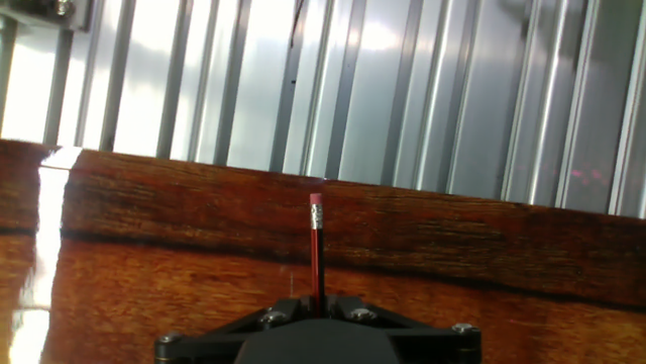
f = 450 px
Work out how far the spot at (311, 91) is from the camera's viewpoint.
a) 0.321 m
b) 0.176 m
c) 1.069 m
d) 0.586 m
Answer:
a
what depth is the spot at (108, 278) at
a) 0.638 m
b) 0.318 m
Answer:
b
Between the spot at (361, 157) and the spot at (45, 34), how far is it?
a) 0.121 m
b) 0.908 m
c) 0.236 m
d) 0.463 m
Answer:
c
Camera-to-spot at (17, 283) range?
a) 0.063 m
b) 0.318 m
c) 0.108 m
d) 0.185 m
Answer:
b
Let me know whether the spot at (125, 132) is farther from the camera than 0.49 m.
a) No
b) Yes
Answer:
a
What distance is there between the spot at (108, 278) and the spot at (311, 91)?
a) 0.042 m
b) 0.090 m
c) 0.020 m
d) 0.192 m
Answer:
d
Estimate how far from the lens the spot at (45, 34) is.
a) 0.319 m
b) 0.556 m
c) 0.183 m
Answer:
a
